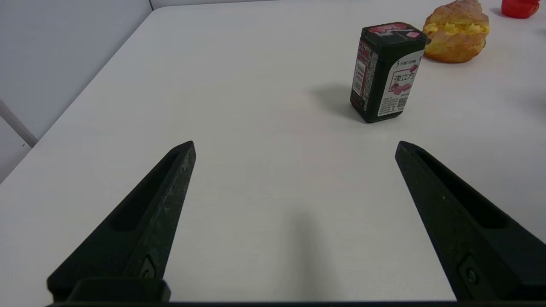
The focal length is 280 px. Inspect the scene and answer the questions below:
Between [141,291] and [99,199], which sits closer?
[141,291]

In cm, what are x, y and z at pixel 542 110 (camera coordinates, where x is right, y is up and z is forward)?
(26.9, 4.5, 27.2)

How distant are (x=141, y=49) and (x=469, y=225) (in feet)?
1.539

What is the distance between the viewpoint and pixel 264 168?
0.776ft

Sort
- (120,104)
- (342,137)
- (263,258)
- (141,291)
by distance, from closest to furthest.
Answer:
(141,291) → (263,258) → (342,137) → (120,104)

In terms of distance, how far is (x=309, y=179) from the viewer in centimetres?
22.6

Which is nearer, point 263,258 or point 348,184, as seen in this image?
point 263,258

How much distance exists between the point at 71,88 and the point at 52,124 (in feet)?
0.191

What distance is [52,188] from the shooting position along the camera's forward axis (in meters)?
0.234

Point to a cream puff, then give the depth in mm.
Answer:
(456, 31), 320 mm

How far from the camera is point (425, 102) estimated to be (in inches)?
11.45

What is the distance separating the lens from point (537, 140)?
0.794 ft

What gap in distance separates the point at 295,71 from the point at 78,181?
261mm

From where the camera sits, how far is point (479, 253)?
7.3 centimetres

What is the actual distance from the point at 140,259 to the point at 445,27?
39.5 cm

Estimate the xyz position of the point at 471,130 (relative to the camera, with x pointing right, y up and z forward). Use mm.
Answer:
(188, 24, 256)

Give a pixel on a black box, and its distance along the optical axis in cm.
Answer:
[387,71], 22.7 cm

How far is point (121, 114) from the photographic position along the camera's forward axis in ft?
1.002

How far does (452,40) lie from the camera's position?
32.4 cm
